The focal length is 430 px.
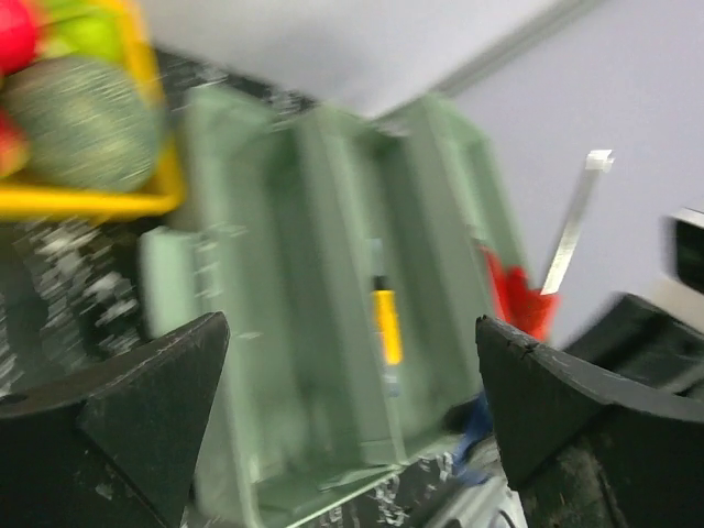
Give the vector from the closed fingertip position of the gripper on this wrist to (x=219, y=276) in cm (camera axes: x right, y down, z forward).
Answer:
(-11.5, -1.2, 22.5)

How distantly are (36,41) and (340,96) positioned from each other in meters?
0.54

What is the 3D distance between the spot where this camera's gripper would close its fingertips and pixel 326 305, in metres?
0.42

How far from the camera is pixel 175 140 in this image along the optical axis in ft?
1.47

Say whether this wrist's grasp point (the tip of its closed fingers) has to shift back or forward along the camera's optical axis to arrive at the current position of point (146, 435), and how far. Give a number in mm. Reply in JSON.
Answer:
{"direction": "back", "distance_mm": 56}

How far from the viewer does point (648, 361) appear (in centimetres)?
20.5

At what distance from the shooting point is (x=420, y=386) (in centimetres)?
49.5

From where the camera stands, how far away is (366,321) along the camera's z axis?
16.03 inches

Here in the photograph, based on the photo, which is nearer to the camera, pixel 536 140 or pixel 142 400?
pixel 142 400

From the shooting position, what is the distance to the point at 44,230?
385mm

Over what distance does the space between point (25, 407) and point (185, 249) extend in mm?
328

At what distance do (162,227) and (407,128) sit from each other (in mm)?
298

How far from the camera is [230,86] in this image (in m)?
0.63

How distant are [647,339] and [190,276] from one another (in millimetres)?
332

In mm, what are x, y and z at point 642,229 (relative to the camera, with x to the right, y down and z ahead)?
(467, -63, 685)

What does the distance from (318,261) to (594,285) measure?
0.49 metres

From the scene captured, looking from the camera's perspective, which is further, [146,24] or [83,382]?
[146,24]

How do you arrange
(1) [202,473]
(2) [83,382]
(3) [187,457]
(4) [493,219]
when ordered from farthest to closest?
1. (4) [493,219]
2. (1) [202,473]
3. (3) [187,457]
4. (2) [83,382]

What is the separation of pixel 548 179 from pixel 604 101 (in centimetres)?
14.9

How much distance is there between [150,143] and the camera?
37.6cm

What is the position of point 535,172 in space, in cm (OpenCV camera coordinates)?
(33.1, -17.5, 77.8)

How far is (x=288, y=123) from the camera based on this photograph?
50.1cm

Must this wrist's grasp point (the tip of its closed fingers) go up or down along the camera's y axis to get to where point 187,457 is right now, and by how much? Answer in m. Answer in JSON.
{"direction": "down", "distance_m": 0.032}

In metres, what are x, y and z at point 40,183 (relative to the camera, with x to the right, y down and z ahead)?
(-0.267, -0.072, 0.361)

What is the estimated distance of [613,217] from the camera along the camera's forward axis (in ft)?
2.33

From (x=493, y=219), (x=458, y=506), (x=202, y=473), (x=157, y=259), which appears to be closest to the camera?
(x=157, y=259)
